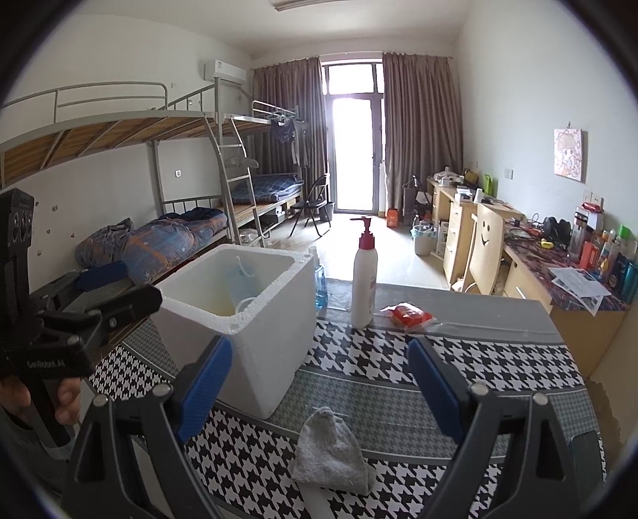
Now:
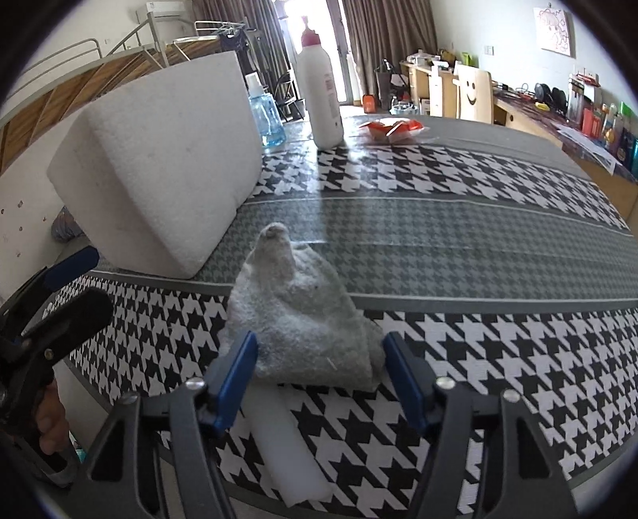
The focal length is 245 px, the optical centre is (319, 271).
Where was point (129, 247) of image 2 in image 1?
[220, 389]
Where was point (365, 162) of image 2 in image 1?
[384, 350]
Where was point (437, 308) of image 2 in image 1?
[405, 461]
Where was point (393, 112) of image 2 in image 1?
[413, 233]
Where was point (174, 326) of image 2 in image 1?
[253, 447]
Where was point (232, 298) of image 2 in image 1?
[298, 445]
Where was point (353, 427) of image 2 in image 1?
[356, 508]
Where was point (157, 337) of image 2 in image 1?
[239, 451]
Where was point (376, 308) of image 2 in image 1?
[374, 458]
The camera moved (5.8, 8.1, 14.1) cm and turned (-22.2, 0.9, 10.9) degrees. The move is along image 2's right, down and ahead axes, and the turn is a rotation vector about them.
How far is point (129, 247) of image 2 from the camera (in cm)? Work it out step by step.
Match in image 1: (220, 389)
Lens distortion: too large to triangulate
Depth by eye ≈ 16.7 cm
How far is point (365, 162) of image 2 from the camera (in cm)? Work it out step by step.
Match in image 1: (384, 350)
Lens distortion: too large to triangulate
Depth by eye ≈ 25.5 cm
